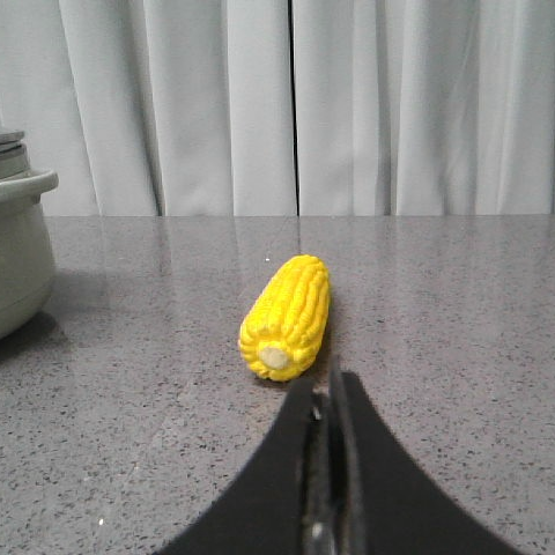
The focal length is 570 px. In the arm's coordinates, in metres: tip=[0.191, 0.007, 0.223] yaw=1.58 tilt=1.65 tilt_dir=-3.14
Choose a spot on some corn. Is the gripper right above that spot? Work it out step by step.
Corn: at (288, 316)
Going straight down, the gripper lands: below the image
Offset right in the image: about -0.027 m
Offset up in the image: about 0.226 m
Image right, in the arm's axes = (cos(yaw), sin(yaw)) = (cos(1.58), sin(1.58)) = (-0.009, 1.000)
Image up, in the arm's axes = (-sin(yaw), cos(yaw)) = (-1.000, -0.009)
Move = offset right * image right + offset up * image up = -0.027 * (-0.009, 1.000) + 0.226 * (-1.000, -0.009) = (-0.226, -0.029) m
Goal = tip + move = (0.191, 0.007) + (-0.226, -0.029) = (-0.035, -0.022) m
Distance to move = sqrt((-0.226)^2 + (-0.029)^2) = 0.228 m
Lined up (within 0.02 m)? 0.228 >= 0.02, so no
